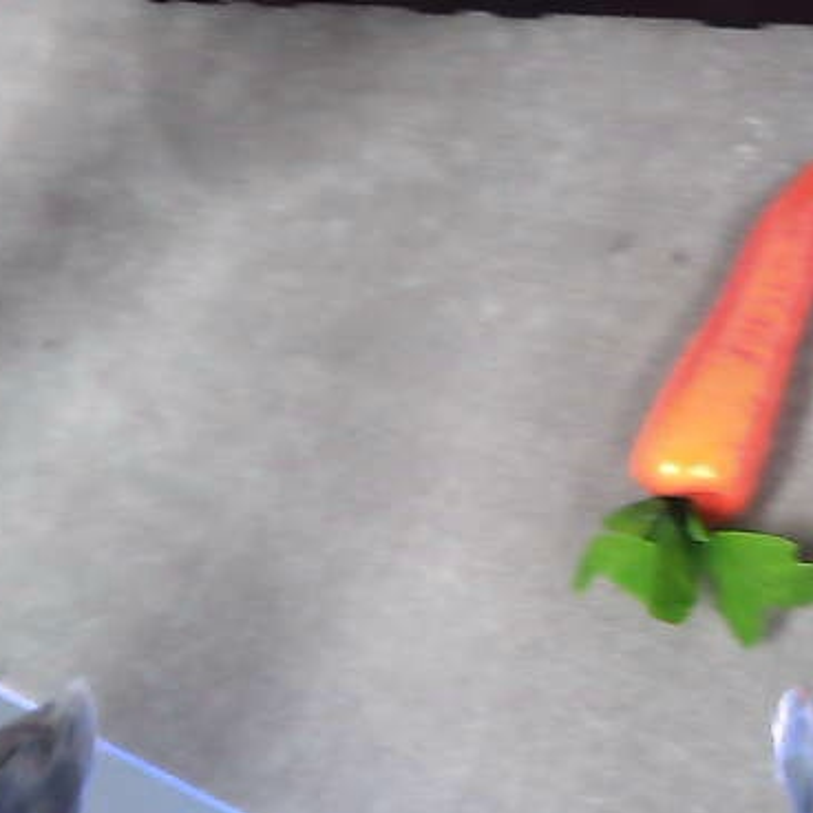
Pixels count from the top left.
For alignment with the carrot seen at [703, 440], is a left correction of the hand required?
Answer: no
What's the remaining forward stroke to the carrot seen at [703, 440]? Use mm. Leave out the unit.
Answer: 191
